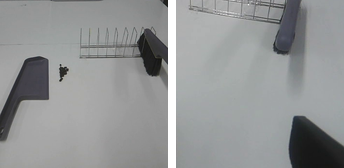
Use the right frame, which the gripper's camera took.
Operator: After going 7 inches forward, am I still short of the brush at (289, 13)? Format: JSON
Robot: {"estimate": true}
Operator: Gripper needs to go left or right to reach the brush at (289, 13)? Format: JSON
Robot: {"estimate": "right"}
